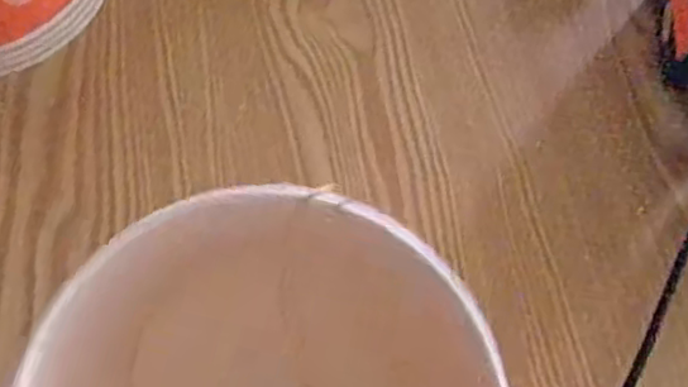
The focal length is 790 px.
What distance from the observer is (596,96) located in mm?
476

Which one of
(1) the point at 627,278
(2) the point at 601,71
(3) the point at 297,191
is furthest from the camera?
(2) the point at 601,71

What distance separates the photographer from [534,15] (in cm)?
49.3

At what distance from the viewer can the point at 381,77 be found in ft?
1.551

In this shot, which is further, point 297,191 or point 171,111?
point 171,111

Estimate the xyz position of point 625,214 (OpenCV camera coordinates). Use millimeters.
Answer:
(161, 11, 455)

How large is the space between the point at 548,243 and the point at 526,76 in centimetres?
10.4

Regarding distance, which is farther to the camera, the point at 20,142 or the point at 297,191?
the point at 20,142

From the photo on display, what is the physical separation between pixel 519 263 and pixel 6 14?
1.018 ft

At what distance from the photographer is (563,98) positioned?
0.476 meters

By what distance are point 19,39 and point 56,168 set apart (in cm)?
7.5

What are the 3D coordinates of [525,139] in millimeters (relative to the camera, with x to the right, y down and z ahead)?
(108, -33, 467)

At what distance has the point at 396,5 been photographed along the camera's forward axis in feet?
1.609

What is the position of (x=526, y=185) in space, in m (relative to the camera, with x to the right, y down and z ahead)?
(0.106, -0.006, 0.459)

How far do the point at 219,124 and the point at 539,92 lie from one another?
0.194 m

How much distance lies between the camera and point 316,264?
0.903 ft

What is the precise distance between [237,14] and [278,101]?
6.4 centimetres

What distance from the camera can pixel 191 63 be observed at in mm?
467

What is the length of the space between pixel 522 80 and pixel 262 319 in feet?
0.886

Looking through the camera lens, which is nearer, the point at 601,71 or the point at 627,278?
the point at 627,278

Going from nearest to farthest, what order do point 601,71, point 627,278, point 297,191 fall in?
1. point 297,191
2. point 627,278
3. point 601,71

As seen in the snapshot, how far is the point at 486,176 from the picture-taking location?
1.503 ft

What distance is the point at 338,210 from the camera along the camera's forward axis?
273 mm
